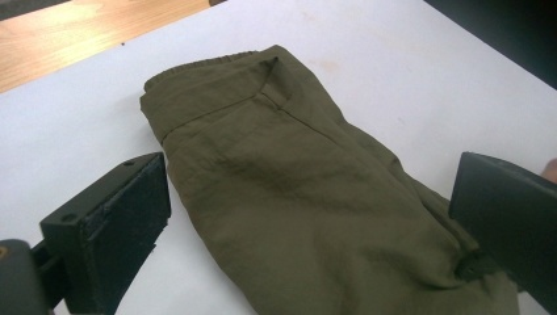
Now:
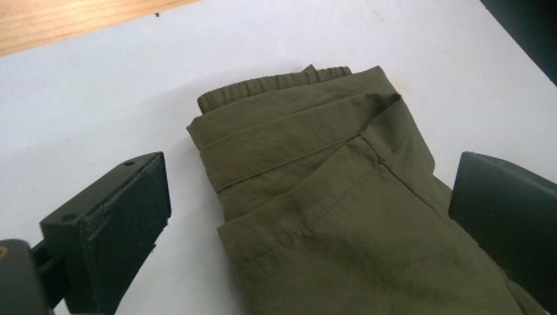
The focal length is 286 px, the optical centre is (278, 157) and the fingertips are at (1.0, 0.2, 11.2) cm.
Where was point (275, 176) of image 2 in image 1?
[195, 124]
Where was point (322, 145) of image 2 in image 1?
[230, 101]
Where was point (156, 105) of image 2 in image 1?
[126, 104]
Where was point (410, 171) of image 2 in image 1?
[304, 111]
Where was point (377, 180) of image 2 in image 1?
[279, 121]
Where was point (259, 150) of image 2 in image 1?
[181, 108]
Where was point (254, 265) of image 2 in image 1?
[186, 185]
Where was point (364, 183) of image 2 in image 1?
[268, 124]
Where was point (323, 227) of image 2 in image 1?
[233, 154]
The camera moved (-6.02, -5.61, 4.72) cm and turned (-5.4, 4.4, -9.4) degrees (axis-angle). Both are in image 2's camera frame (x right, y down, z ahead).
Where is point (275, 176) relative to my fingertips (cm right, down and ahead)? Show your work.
In image 1: (195, 124)
Lens distortion: small
Corrected for the turn = (195, 124) rotated by (5.4, -4.4, 9.4) degrees = (178, 80)
Shift in x = 178 - 275 = -97 px
Pixels from centre = 178 - 278 = -100 px
Depth = (focal length * move right - pixels from centre * move ahead) / shift = (286 * (-6.02) - (-100) * 4.72) / (-97) = (-1721.72 - (-472)) / (-97) = -1249.72 / (-97) = 12.9 cm
Right of the camera = (x - centre x) * depth / focal length = (275 - 278) * 12.9 / 286 = -0.1 cm
Down from the camera = (y - centre y) * depth / focal length = (176 - 157) * 12.9 / 286 = 0.9 cm
From the fingertips = (right, down, depth) - fingertips = (-0.1, 0.9, 12.9) - (1.0, 0.2, 11.2) = (-1.1, 0.7, 1.7) cm
Between the fingers? maybe
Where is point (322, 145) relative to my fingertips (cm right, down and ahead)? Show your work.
In image 1: (230, 101)
Lens distortion: small
Corrected for the turn = (230, 101) rotated by (5.4, -4.4, 9.4) degrees = (218, 62)
Shift in x = 218 - 322 = -104 px
Pixels from centre = 218 - 278 = -60 px
Depth = (focal length * move right - pixels from centre * move ahead) / shift = (286 * (-6.02) - (-60) * 4.72) / (-104) = (-1721.72 - (-283.2)) / (-104) = -1438.52 / (-104) = 13.8 cm
Right of the camera = (x - centre x) * depth / focal length = (322 - 278) * 13.8 / 286 = 2.1 cm
Down from the camera = (y - centre y) * depth / focal length = (145 - 157) * 13.8 / 286 = -0.6 cm
From the fingertips = (right, down, depth) - fingertips = (2.1, -0.6, 13.8) - (1.0, 0.2, 11.2) = (1.1, -0.8, 2.6) cm
Between the fingers? no
